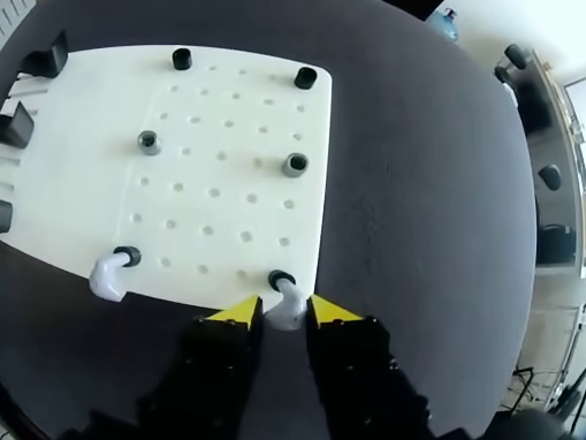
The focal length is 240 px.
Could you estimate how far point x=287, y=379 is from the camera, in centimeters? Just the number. 13
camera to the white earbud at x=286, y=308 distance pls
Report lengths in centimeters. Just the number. 9
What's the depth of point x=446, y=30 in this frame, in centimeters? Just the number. 88
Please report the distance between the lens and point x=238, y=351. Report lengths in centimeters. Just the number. 7
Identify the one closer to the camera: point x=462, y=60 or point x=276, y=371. point x=276, y=371
